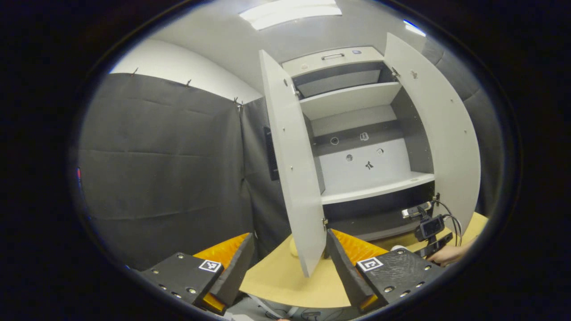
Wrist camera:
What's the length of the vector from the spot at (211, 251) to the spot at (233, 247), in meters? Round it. 0.02
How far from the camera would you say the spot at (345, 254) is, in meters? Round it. 0.08
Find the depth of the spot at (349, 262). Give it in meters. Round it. 0.07
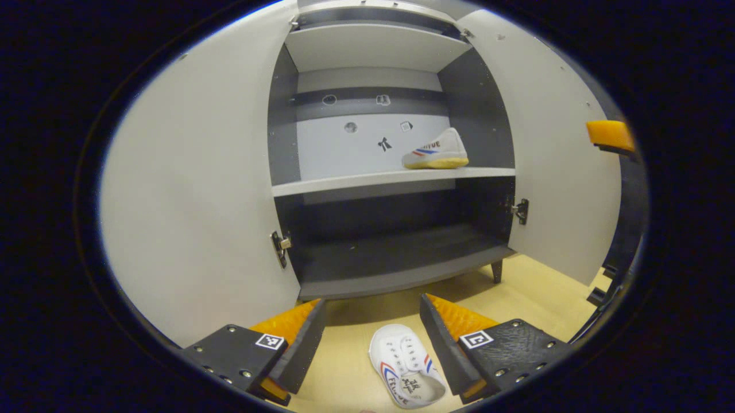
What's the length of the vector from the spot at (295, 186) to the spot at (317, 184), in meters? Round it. 0.03
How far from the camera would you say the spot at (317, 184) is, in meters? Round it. 0.25
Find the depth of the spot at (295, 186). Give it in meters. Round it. 0.25
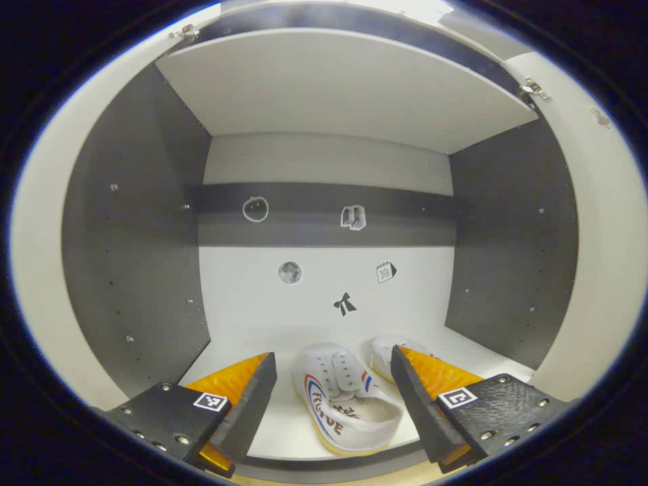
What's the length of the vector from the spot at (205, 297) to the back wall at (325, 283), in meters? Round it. 0.24
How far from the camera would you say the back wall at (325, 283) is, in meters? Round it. 0.41
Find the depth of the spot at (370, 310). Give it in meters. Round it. 0.43
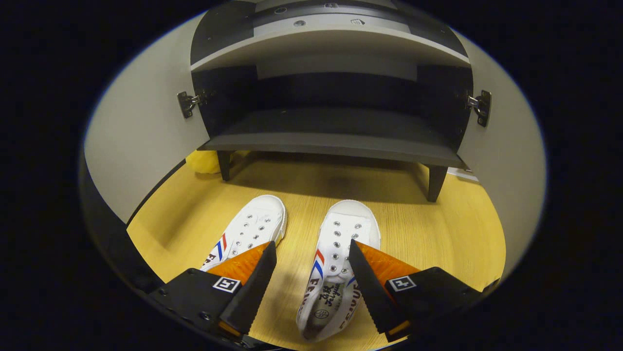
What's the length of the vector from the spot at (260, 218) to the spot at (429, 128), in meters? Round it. 0.37
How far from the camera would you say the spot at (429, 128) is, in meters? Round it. 0.24
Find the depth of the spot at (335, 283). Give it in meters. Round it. 0.13
